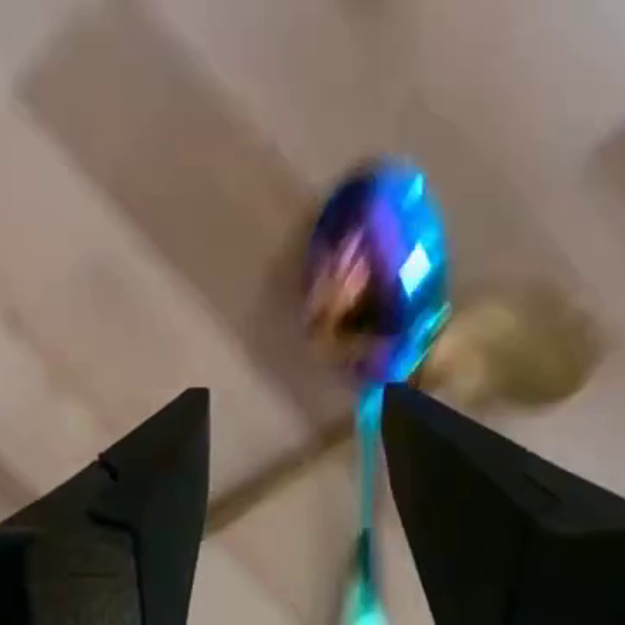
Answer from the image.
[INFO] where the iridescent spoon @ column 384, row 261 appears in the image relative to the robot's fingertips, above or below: above
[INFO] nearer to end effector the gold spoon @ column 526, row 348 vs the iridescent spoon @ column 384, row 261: the iridescent spoon
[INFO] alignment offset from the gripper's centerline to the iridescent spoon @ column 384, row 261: right 2.2 cm, up 2.1 cm
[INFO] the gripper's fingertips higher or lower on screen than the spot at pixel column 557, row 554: higher
